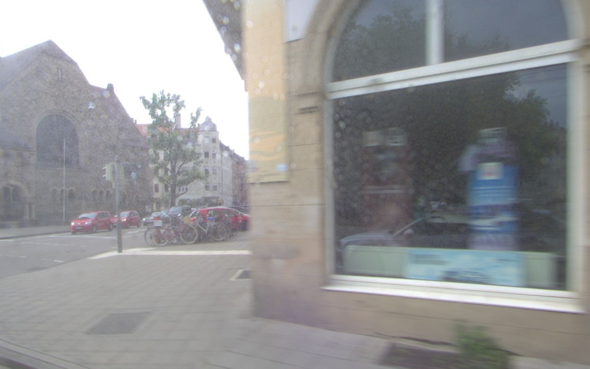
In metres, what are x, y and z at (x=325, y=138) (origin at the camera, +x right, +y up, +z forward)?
(0.34, 0.49, 4.71)

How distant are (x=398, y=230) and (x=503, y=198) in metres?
1.11

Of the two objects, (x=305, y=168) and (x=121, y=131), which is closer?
(x=305, y=168)

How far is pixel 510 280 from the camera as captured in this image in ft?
13.3

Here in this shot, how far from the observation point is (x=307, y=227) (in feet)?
15.0

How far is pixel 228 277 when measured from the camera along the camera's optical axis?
7.50 meters

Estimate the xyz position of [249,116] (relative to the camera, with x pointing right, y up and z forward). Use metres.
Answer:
(-0.54, 0.78, 4.94)

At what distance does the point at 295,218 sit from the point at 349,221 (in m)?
6.12

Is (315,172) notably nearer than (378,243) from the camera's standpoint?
Yes

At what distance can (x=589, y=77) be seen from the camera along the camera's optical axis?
11.8 ft

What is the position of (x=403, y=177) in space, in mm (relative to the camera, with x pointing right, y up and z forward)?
(1233, 68, 4848)

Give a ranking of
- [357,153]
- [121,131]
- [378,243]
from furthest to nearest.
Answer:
[121,131] > [357,153] > [378,243]

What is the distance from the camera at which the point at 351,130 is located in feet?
50.4

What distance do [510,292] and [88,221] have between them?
27.7 metres

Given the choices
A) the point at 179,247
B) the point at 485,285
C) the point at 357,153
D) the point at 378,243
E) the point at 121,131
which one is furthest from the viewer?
the point at 121,131

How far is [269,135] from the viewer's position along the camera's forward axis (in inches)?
191

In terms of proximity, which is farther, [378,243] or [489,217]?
[378,243]

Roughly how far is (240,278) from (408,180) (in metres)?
3.80

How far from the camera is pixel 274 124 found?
4809mm

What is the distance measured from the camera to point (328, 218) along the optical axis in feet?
15.4

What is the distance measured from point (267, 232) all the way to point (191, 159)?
3020 inches

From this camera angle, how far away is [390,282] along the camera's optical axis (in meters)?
4.40

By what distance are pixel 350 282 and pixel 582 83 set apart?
2.71 meters
